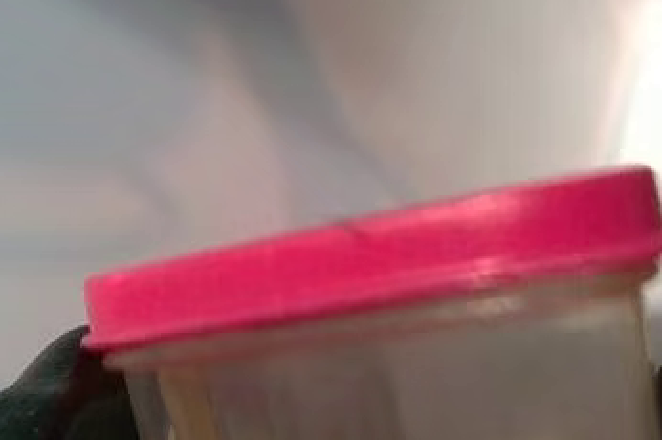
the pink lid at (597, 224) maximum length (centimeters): 5.6
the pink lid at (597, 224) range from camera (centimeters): 6.7
